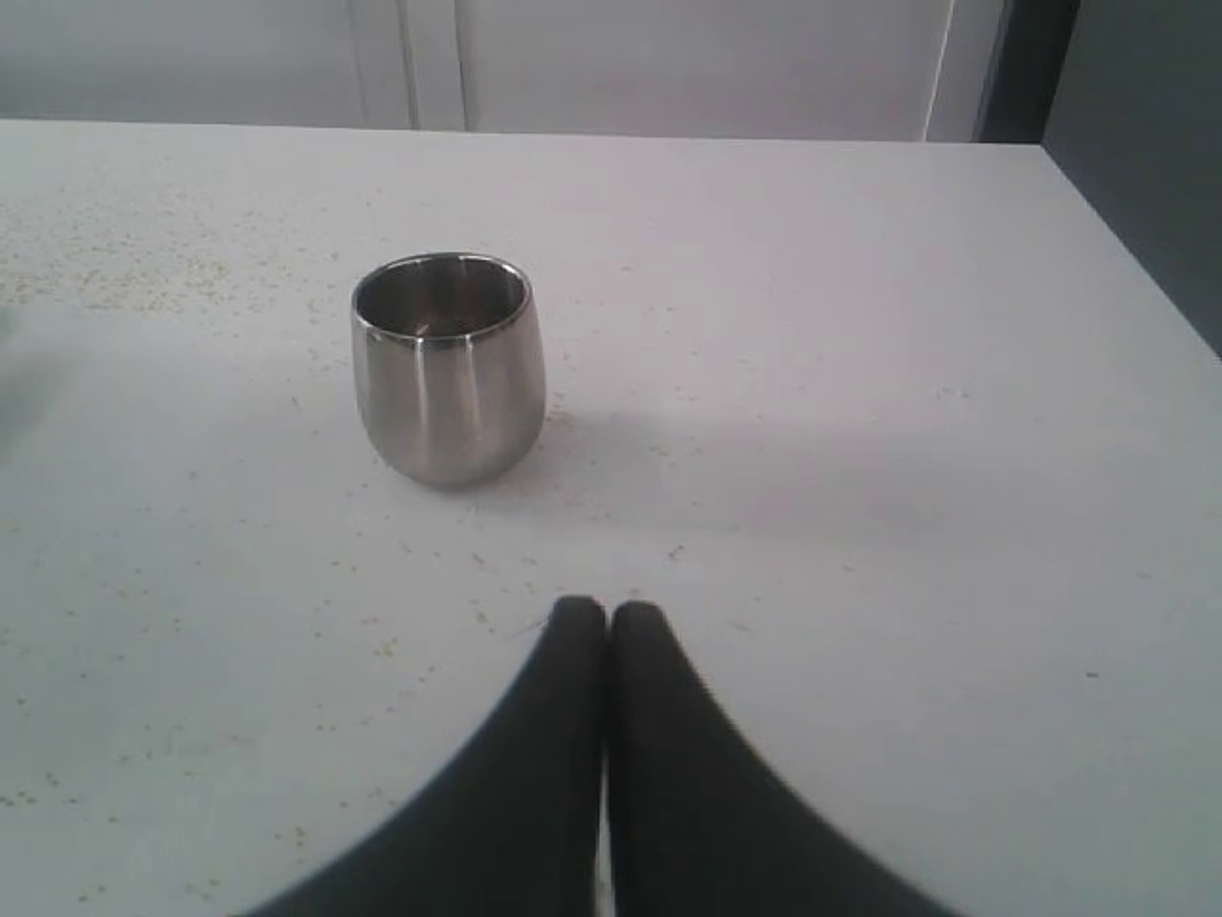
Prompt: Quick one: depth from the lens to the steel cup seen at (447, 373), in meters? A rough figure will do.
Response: 0.35 meters

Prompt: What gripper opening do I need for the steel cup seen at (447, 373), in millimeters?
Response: 73 millimeters

